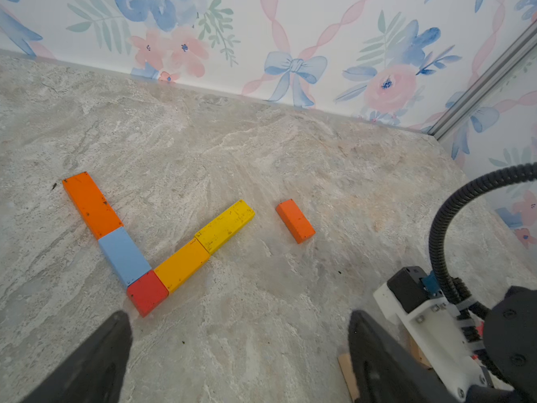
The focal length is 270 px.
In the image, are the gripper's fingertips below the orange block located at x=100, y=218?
yes

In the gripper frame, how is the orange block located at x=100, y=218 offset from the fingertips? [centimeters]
16.0 centimeters to the left, 9.9 centimeters down, 18.8 centimeters forward

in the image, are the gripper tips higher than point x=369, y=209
no

